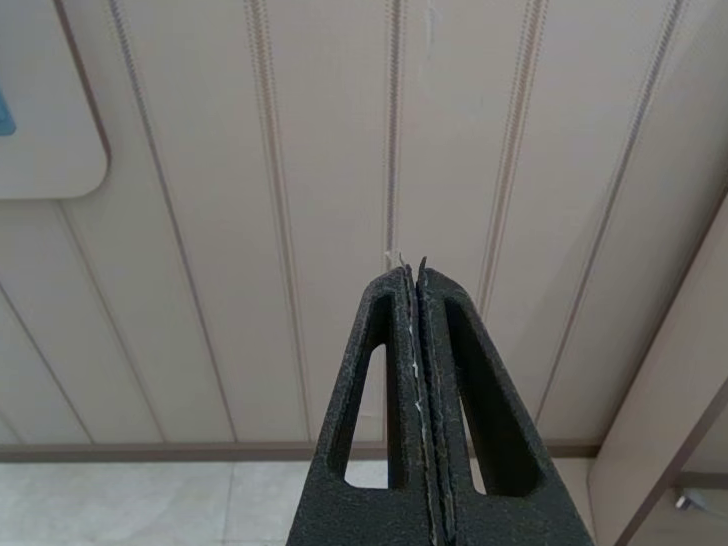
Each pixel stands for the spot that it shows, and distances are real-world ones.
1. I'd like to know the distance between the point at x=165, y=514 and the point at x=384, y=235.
I get 622 millimeters.
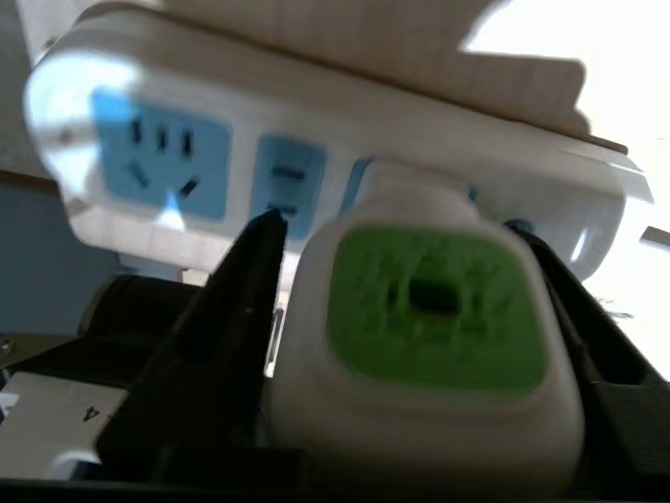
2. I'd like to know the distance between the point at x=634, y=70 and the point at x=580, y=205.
I get 43 millimeters.
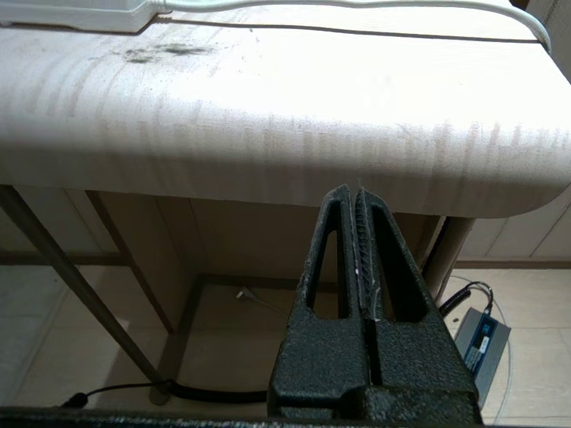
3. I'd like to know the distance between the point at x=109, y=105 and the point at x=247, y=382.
I get 756 millimeters.
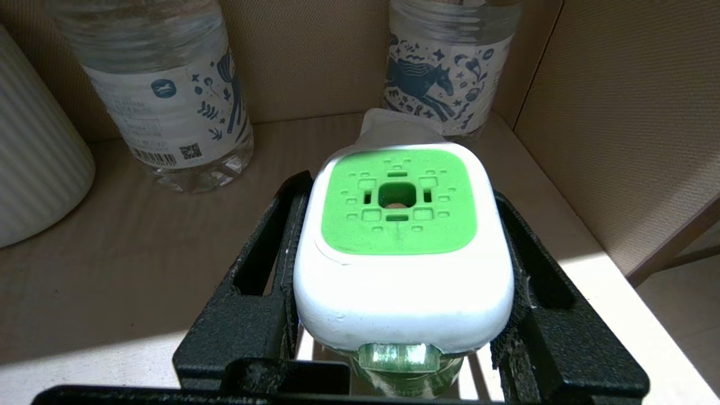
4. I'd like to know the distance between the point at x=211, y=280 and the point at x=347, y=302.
I get 130 millimeters.
